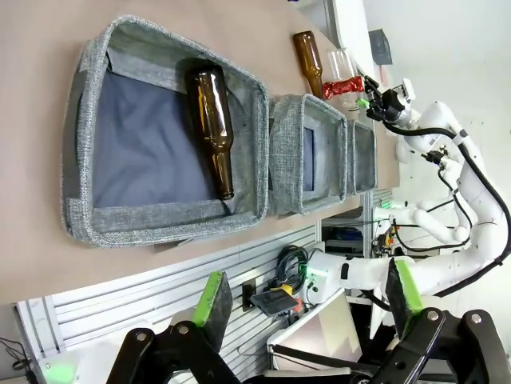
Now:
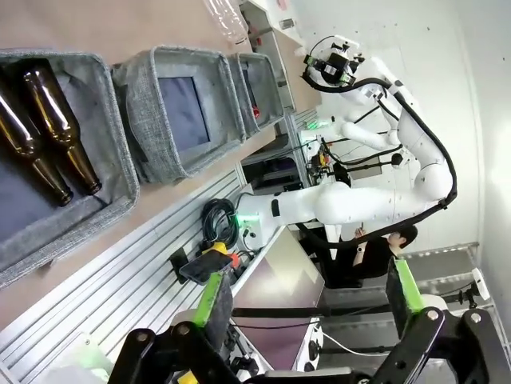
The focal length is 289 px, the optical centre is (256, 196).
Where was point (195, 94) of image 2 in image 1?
[311, 146]
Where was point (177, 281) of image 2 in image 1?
[241, 307]
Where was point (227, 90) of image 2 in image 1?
[340, 151]
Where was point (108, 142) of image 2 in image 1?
[248, 161]
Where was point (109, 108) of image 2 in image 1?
[261, 133]
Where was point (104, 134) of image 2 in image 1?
[246, 153]
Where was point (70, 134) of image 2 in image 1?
[225, 141]
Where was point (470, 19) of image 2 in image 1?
out of view
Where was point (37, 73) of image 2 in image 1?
[212, 76]
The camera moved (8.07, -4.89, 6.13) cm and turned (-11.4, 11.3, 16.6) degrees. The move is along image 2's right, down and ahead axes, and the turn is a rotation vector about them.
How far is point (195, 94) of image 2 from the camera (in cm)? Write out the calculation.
Match in image 1: (311, 146)
Lens distortion: too large to triangulate
Depth by eye ≈ 62.8 cm
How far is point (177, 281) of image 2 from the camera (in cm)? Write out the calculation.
Match in image 1: (241, 307)
Lens distortion: too large to triangulate
Depth by eye ≈ 71.1 cm
